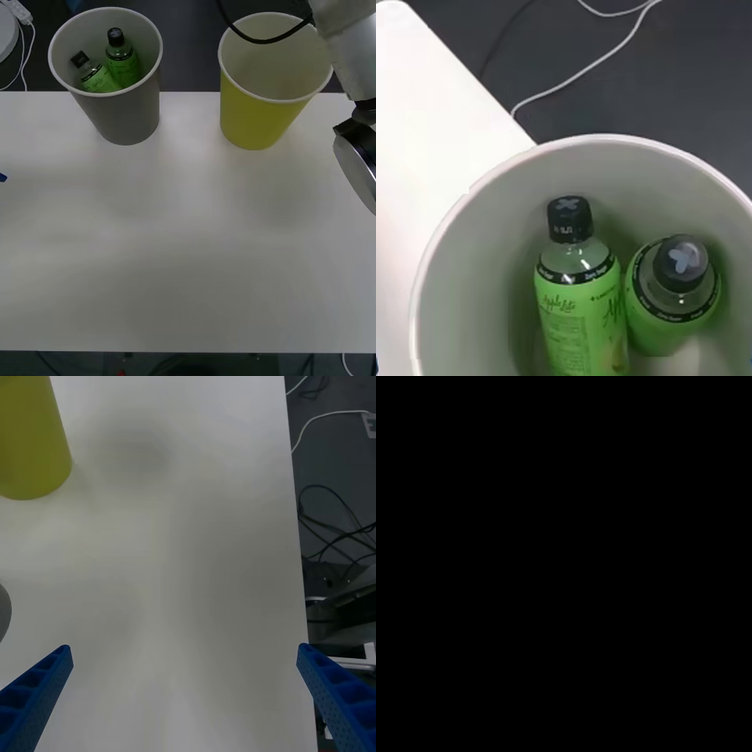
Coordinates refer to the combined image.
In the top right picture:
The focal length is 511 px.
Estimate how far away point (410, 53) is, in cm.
66.2
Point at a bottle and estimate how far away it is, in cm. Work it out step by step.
Pixel: (577, 325)
Edge pixels: (542, 326), (624, 317)
Span in pixels = √((624 - 542)² + (326 - 317)²) = 82 px
True span ≈ 6.1 cm
Depth = focal length · true span / span in pixels = 511 · 6.1 / 82 = 38.0 cm
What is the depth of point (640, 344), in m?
0.43
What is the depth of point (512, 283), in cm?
40.7
